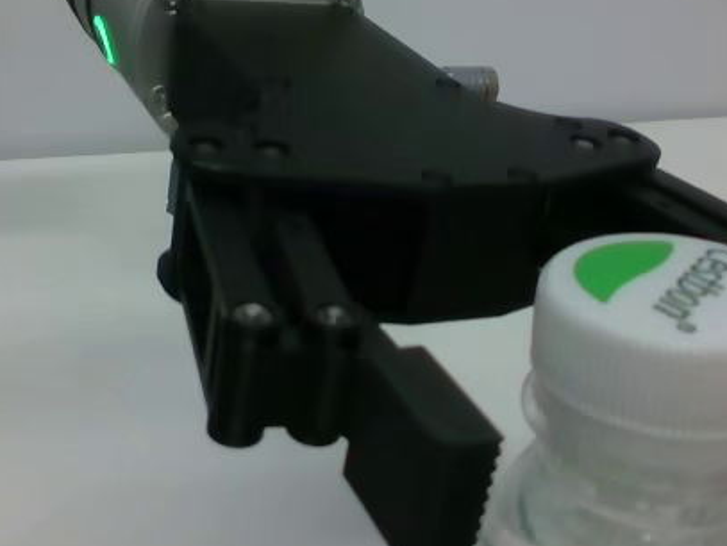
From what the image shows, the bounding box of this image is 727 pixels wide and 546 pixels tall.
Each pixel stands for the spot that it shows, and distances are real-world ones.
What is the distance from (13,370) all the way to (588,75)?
0.458 m

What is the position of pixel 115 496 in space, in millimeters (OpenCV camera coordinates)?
(-98, 88, 431)

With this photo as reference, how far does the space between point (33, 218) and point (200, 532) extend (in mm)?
307

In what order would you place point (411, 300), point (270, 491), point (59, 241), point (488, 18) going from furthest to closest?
point (488, 18) → point (59, 241) → point (270, 491) → point (411, 300)

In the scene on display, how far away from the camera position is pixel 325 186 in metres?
0.169

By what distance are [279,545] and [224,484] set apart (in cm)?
4.3

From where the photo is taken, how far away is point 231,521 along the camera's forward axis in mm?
417

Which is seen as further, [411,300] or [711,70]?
[711,70]

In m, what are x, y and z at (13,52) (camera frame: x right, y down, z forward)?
(-0.229, -0.144, 0.695)

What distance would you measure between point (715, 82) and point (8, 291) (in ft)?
1.688

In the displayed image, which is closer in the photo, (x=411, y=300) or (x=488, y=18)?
(x=411, y=300)

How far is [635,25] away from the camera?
0.757m

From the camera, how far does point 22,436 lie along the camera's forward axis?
464mm

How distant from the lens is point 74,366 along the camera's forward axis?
0.512m

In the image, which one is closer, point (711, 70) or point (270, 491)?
point (270, 491)

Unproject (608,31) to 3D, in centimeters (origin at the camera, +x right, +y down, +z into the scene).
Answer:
(17.0, -16.9, 75.7)

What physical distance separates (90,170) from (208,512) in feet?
1.164

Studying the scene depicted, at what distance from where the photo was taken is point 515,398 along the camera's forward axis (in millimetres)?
490

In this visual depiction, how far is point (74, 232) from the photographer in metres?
0.635

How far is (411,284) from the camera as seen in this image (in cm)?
18.1

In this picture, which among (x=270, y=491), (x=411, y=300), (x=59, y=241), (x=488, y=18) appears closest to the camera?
(x=411, y=300)

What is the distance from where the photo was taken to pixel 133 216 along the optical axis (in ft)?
2.140

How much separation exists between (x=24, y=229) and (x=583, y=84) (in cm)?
40.0
